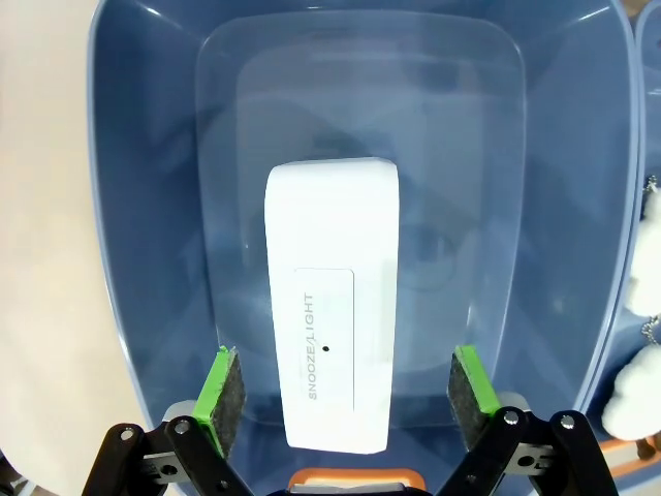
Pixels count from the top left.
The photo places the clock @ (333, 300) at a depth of 133 millimetres.
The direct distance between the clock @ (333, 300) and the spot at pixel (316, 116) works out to 103 millimetres.
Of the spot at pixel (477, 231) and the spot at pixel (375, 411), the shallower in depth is the spot at pixel (375, 411).
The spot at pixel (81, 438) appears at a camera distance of 288 millimetres.
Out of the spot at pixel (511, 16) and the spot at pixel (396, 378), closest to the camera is the spot at pixel (511, 16).
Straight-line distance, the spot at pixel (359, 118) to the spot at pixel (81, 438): 388 millimetres.
